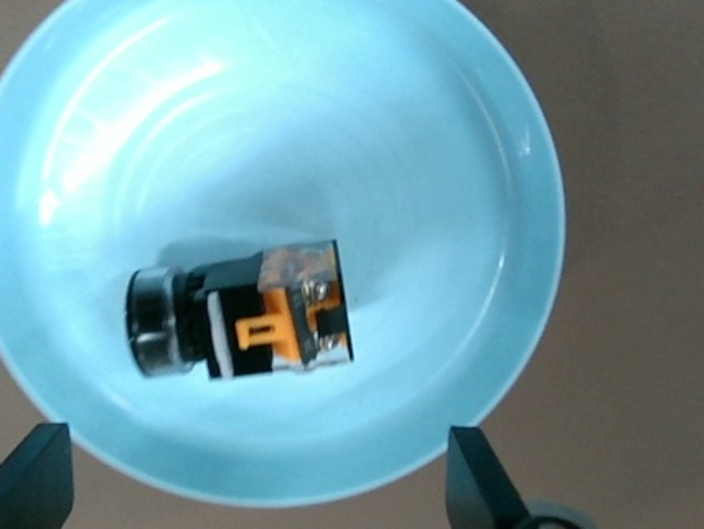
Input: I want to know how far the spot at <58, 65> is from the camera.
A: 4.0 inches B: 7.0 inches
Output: B: 7.0 inches
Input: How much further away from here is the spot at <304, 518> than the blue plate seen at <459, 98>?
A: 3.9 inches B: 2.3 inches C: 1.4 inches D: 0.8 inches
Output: B: 2.3 inches
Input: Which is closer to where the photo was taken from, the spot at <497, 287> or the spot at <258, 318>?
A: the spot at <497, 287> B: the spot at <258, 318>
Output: B: the spot at <258, 318>
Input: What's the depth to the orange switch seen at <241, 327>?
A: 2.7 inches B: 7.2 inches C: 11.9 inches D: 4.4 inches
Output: B: 7.2 inches
